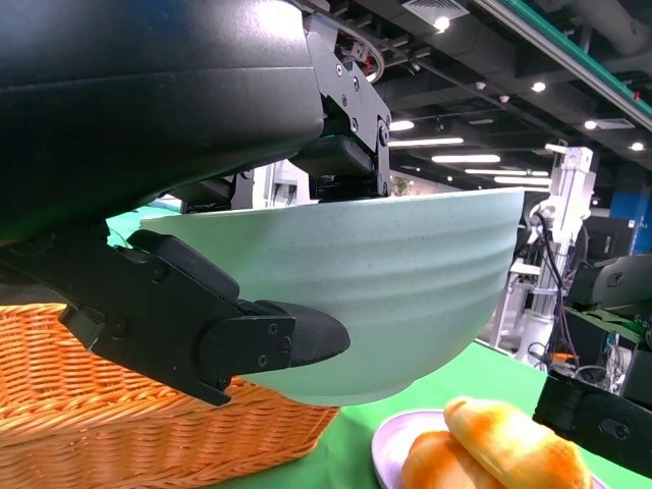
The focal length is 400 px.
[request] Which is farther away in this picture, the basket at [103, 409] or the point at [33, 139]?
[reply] the basket at [103, 409]
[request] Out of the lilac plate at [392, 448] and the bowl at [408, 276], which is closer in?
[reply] the bowl
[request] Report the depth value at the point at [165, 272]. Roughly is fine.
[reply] 10 centimetres
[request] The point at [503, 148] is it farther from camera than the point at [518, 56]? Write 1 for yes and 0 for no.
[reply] 1
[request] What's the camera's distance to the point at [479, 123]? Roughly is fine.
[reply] 582 centimetres
